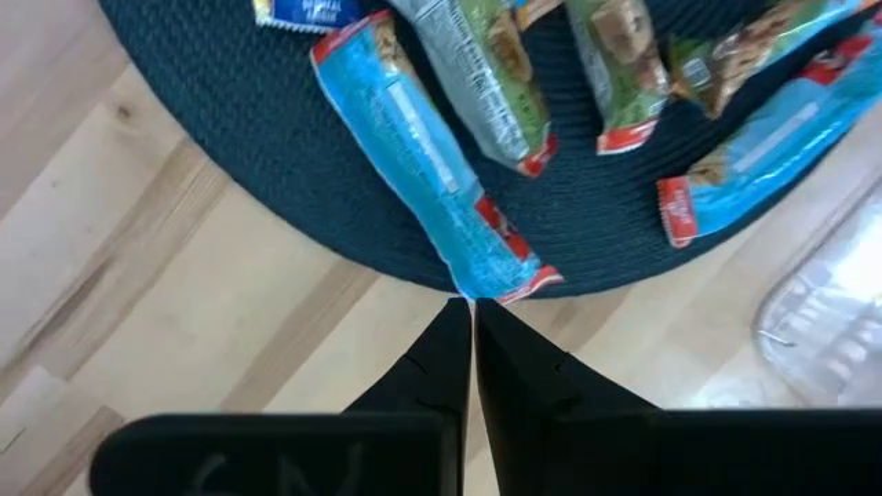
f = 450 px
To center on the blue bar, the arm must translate left.
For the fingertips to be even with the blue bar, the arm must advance 7.3 cm.
